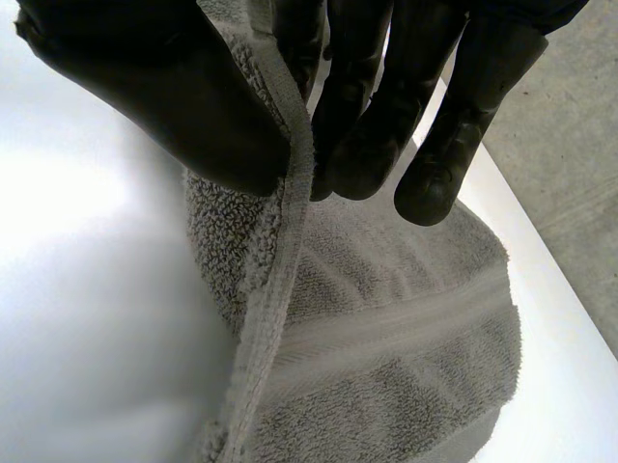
For point (164,443) versus point (27,90), the deeper object is point (27,90).
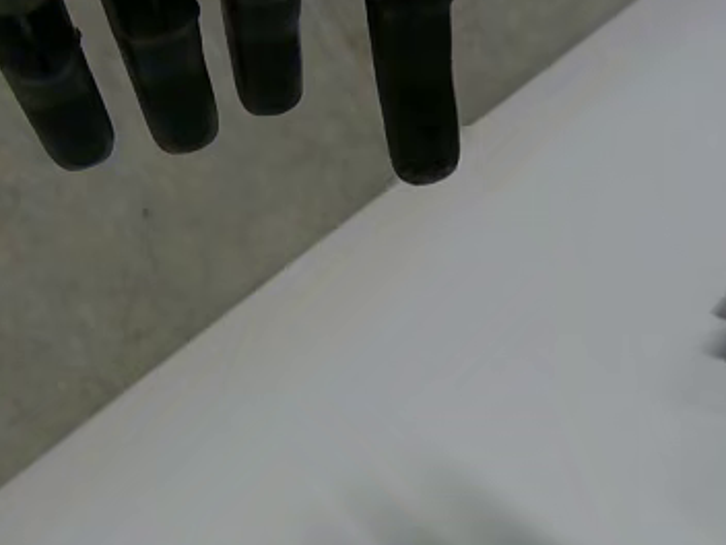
For point (254,314) versus point (625,397), the deeper object is point (254,314).
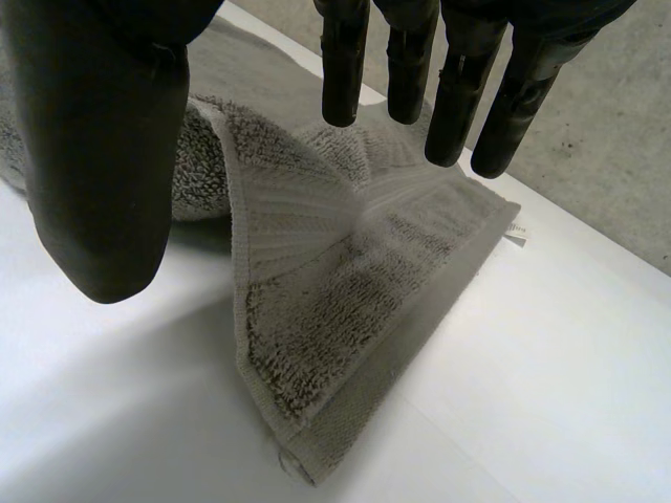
For point (611,449) versus point (561,277), the deeper object is point (561,277).
